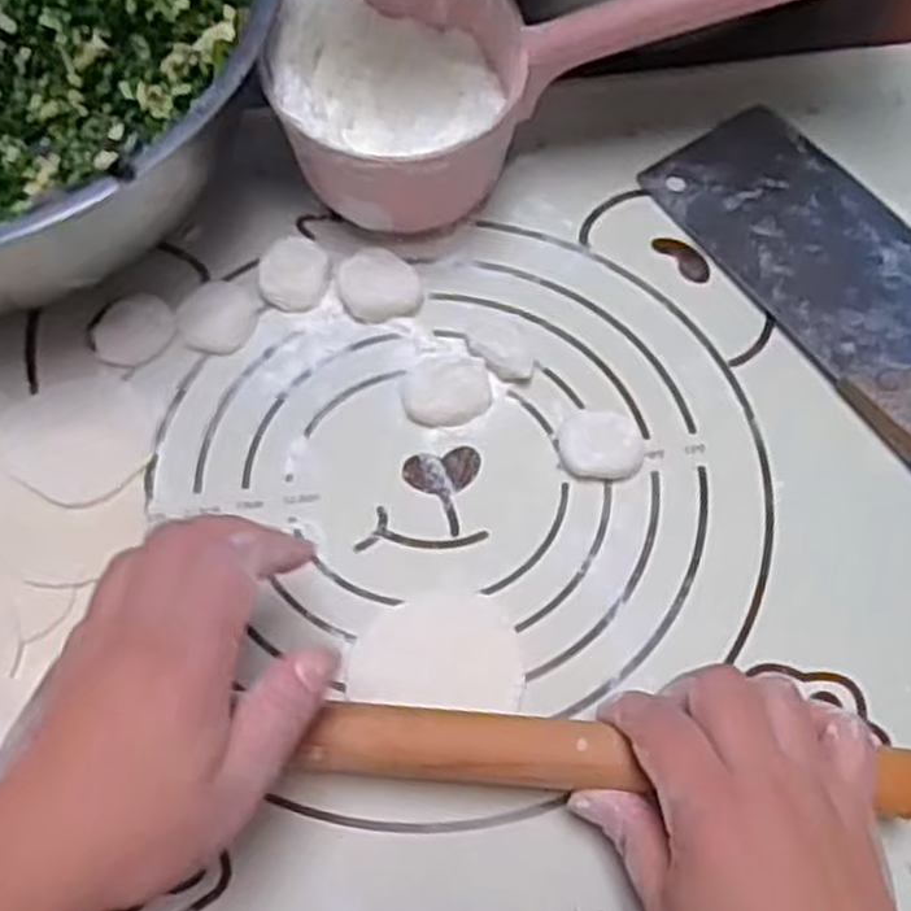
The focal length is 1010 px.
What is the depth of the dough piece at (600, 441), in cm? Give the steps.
Opposite edges: (555, 444), (646, 444)
Physical span ≈ 4.1 cm
Span in pixels = 646 - 555 = 91 px
Distance = focal length · physical span / span in pixels = 1010 · 4.1 / 91 = 45.5 cm
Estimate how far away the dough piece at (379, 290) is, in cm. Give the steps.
Opposite edges: (334, 286), (423, 286)
Physical span ≈ 4.2 cm
Span in pixels = 423 - 334 = 89 px
Distance = focal length · physical span / span in pixels = 1010 · 4.2 / 89 = 47.7 cm
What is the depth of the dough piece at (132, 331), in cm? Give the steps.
Opposite edges: (89, 331), (175, 331)
Physical span ≈ 4.0 cm
Span in pixels = 175 - 89 = 86 px
Distance = focal length · physical span / span in pixels = 1010 · 4.0 / 86 = 47.0 cm
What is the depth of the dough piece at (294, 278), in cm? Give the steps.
Opposite edges: (293, 234), (293, 313)
Physical span ≈ 3.7 cm
Span in pixels = 313 - 234 = 79 px
Distance = focal length · physical span / span in pixels = 1010 · 3.7 / 79 = 47.3 cm
